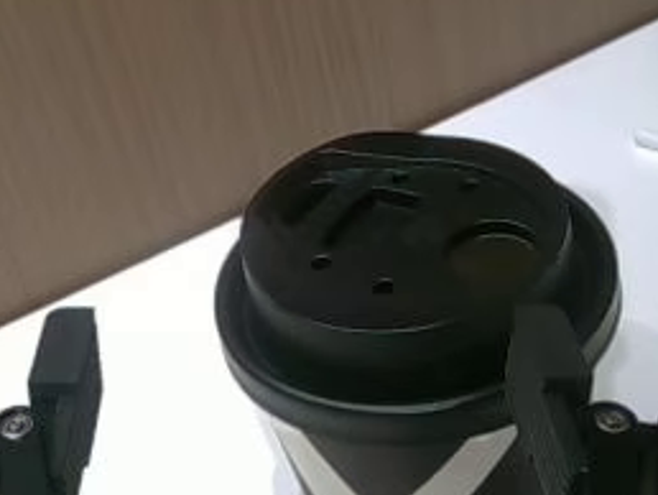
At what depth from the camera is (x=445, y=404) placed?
0.640 feet

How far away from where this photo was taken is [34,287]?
403mm

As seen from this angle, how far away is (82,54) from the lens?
1.194ft

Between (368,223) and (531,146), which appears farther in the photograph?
(531,146)

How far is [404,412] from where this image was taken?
196 mm

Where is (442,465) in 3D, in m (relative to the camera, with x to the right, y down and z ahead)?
(0.022, 0.042, 0.206)

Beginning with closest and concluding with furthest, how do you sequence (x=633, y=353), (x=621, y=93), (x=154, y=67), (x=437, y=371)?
(x=437, y=371) → (x=633, y=353) → (x=154, y=67) → (x=621, y=93)

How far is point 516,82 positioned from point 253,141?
0.141 meters

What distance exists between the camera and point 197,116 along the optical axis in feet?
1.322

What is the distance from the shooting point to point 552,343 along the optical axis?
170mm

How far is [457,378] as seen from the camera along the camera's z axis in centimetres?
19.6

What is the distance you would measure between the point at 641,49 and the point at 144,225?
25.0 centimetres

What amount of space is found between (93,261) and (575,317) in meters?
0.255

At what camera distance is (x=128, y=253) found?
0.418 m

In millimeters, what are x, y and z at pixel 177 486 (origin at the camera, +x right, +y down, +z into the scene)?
(-48, 74, 323)

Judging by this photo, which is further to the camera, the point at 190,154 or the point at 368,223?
the point at 190,154

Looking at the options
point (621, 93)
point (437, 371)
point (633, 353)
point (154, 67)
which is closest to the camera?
point (437, 371)

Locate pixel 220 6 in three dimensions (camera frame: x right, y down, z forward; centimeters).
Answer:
(-4.2, -9.4, 38.3)

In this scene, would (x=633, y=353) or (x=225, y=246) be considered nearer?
(x=633, y=353)

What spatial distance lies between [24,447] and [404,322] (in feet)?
0.247

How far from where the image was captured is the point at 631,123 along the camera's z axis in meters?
0.433

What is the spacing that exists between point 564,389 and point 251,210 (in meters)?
0.090

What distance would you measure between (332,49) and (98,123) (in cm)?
10.5
